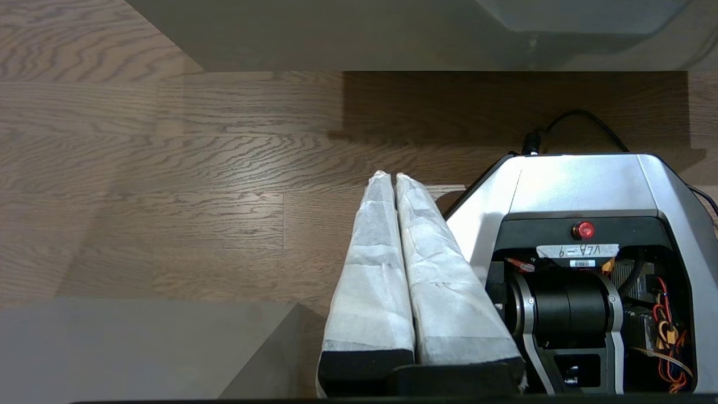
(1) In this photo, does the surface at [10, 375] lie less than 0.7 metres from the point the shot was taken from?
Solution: yes
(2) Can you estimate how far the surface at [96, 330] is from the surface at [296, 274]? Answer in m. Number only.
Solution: 0.377
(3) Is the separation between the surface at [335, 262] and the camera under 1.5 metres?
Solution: yes
